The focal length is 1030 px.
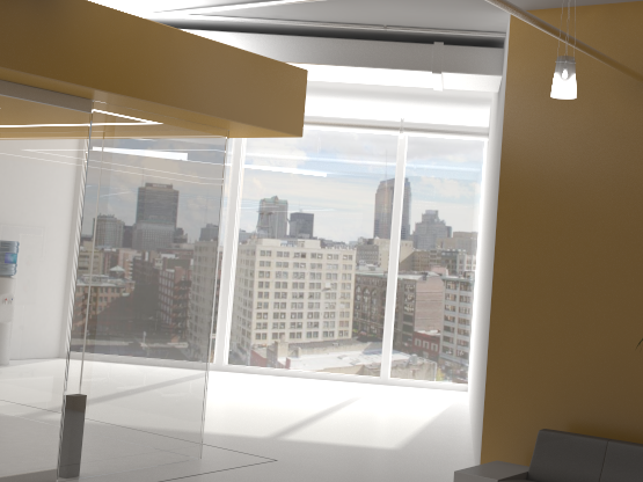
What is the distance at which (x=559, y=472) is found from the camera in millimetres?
8416

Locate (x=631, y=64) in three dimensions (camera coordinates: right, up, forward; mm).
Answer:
(2697, 1534, 8722)

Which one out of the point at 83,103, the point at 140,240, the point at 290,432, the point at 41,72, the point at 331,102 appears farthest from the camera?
the point at 331,102

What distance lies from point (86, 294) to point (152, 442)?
1.65m

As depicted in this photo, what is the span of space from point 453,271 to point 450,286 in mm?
263

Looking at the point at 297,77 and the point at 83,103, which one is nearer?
the point at 83,103

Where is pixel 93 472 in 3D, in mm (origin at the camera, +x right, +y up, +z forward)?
(-1999, -2028, 9301)

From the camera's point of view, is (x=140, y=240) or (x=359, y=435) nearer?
(x=140, y=240)

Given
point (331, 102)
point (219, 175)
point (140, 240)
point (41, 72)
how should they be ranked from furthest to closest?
point (331, 102)
point (219, 175)
point (140, 240)
point (41, 72)

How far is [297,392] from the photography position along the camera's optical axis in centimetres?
1588

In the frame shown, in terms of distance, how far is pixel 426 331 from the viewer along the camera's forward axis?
690 inches

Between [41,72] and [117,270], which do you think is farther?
[117,270]

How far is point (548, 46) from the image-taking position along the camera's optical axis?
922 cm

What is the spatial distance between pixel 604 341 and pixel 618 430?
2.47 feet

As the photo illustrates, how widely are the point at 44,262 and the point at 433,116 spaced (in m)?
9.12

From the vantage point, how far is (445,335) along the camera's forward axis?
688 inches

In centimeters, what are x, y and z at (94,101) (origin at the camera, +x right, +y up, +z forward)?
(-197, 122, 906)

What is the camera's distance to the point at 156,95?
29.4 feet

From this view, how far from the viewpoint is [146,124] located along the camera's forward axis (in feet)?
31.3

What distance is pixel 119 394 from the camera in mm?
9489

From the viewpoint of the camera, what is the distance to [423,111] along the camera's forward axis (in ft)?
53.1

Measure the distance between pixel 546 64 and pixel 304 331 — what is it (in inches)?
372

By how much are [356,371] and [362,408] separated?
308 cm
